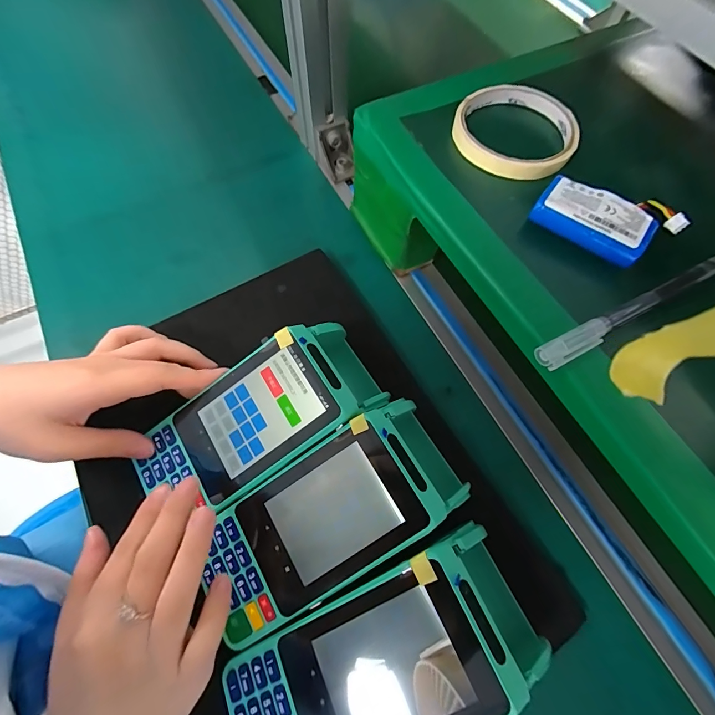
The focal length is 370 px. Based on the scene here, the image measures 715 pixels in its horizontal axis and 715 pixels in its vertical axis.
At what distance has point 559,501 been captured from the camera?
273 mm

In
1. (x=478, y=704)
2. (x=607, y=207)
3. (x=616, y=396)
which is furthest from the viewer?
(x=607, y=207)

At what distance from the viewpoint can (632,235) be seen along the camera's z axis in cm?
21.8

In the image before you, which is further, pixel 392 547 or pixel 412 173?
pixel 412 173

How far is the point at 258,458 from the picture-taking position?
9.29 inches

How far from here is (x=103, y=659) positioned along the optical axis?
0.577 ft

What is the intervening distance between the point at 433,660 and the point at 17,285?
1202 millimetres

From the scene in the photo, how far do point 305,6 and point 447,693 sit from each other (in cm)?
46.0

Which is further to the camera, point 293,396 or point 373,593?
point 293,396

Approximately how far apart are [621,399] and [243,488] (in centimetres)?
22.4

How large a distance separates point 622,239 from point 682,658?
0.262 m

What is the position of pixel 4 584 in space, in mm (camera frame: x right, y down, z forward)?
(-187, 120, 198)

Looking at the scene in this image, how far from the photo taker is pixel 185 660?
0.183m

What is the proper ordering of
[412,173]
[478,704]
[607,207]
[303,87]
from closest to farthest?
[478,704]
[607,207]
[412,173]
[303,87]

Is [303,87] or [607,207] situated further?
[303,87]

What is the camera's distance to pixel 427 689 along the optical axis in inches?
7.18

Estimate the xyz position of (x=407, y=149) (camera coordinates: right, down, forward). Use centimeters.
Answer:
(3.6, -15.1, 27.2)

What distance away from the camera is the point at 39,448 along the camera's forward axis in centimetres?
21.9

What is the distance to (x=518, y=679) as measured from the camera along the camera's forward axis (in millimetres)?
178

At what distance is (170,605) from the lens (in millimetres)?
177

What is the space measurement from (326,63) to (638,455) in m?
0.385

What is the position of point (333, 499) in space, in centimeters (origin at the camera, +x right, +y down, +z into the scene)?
(-1.4, 8.4, 22.3)

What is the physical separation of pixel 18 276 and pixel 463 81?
1107 millimetres
